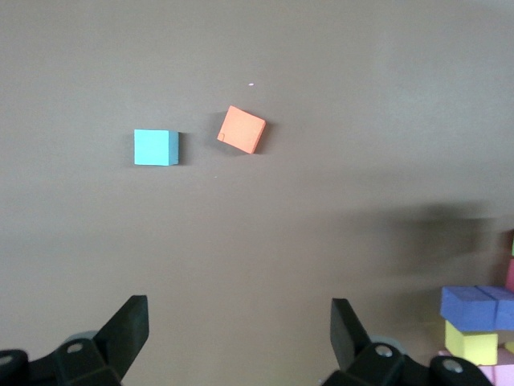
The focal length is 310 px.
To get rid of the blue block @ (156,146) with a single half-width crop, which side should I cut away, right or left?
left

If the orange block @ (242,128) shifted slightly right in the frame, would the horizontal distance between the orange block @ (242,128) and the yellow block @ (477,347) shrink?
yes

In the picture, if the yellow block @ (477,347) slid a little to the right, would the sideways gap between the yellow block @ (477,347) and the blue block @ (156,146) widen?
yes

